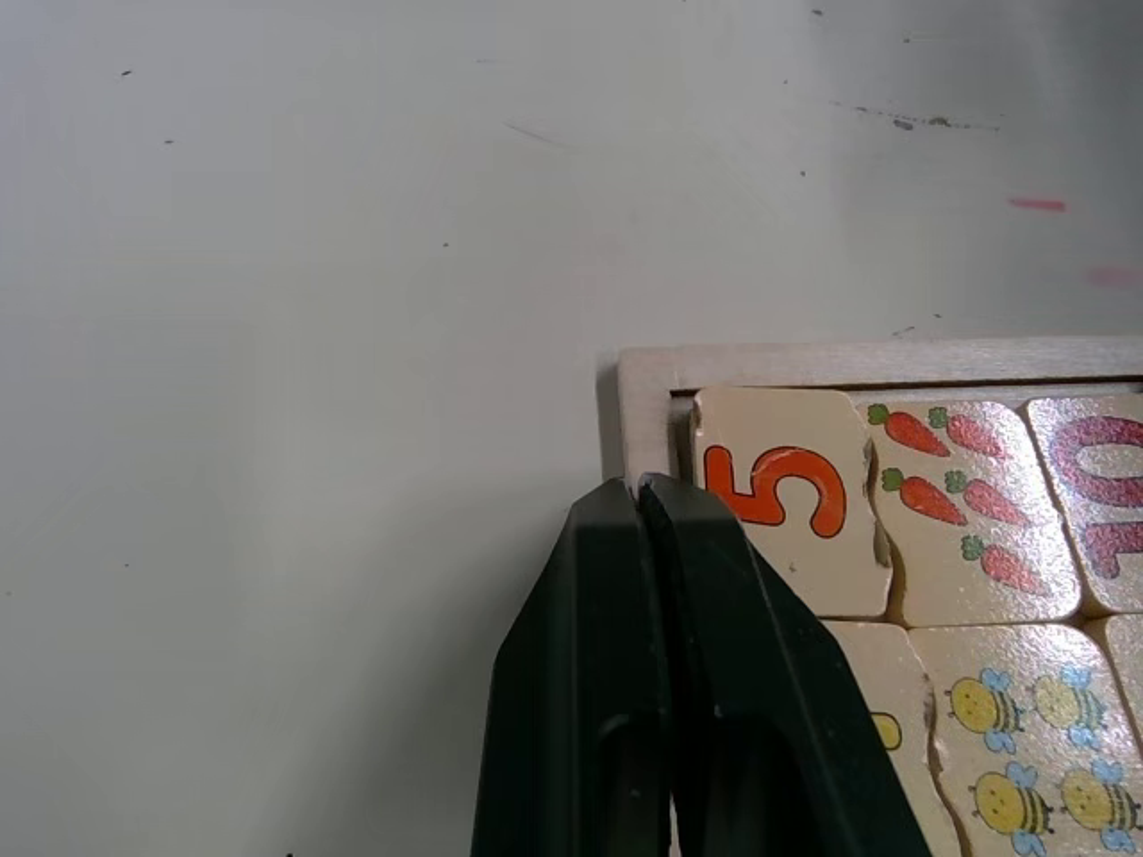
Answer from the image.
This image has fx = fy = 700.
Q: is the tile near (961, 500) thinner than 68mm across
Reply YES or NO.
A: YES
